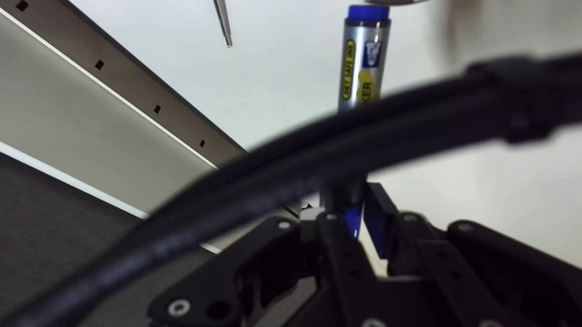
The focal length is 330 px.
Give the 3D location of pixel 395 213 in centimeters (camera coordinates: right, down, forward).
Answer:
(4.1, 1.9, 13.3)

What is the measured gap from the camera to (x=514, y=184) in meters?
0.43

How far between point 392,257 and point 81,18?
1.730ft

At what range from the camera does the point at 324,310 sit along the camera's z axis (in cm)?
8.4

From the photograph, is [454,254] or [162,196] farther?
[162,196]

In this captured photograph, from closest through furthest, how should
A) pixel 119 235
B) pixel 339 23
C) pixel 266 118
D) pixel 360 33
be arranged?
pixel 360 33 < pixel 339 23 < pixel 266 118 < pixel 119 235

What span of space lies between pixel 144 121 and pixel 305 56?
0.34 m

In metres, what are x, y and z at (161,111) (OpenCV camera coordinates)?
(-0.220, -0.089, 0.558)

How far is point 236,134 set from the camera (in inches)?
18.70

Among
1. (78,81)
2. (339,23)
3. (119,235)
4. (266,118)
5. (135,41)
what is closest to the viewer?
(339,23)

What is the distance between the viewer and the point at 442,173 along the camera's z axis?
0.44 m

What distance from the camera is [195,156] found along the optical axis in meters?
0.62

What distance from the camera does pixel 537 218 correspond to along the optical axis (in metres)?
0.49

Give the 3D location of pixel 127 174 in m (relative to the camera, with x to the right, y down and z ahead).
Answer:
(-0.262, 0.015, 0.529)

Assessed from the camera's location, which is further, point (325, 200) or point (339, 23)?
point (339, 23)

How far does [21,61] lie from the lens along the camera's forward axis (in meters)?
0.42

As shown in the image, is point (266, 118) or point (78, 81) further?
point (78, 81)

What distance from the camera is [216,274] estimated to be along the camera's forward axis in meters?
0.09

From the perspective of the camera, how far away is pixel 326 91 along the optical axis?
0.35 meters

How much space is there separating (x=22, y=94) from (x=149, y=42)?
0.685ft

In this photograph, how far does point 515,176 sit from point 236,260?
1.402 feet

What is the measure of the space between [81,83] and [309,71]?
0.35 metres

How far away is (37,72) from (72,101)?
50 mm
